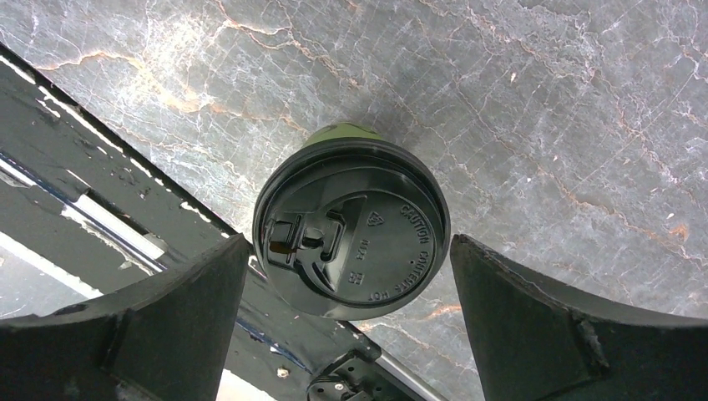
The lateral move that lines the hand up with the black lid at x=352, y=219 is 0.2 cm right.
The approach-axis offset between the TCP and the black lid at x=352, y=219 is 0.9 cm.
